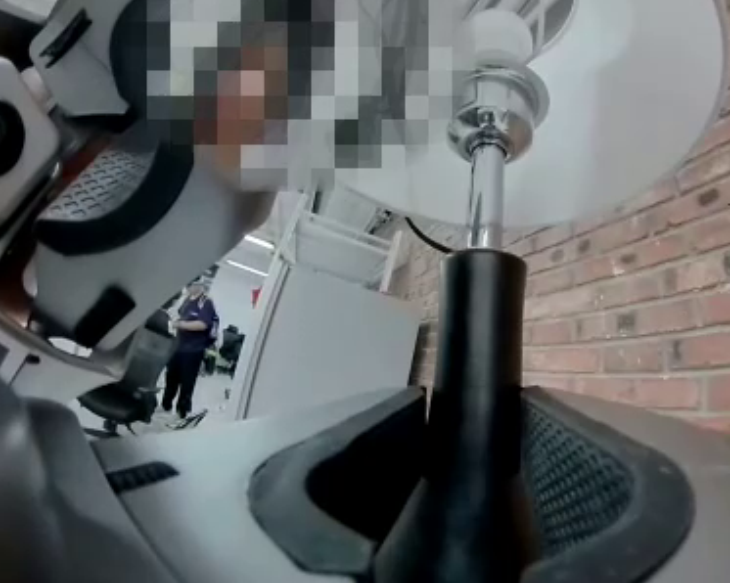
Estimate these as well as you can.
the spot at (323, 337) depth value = 1.004 metres
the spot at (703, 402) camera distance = 0.217 metres
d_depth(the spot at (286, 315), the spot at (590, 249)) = 0.509 metres
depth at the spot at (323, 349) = 0.998 metres
